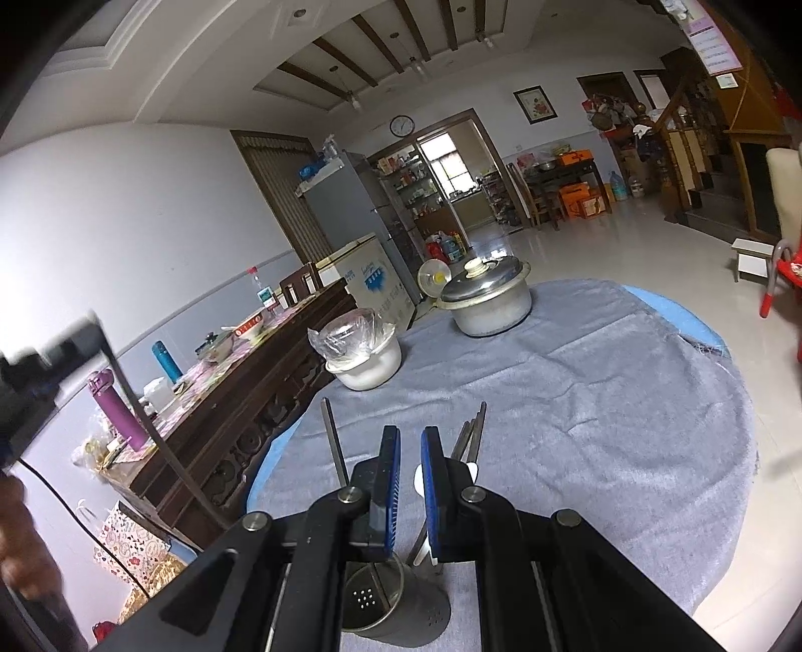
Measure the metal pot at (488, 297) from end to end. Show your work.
Real size ≈ 16.7 cm
Edges: (464, 266), (520, 321)
Size in pixels = sqrt((520 - 464)^2 + (321 - 266)^2) = 78 px
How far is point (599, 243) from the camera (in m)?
2.329
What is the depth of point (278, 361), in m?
0.755
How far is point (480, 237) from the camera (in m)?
4.639
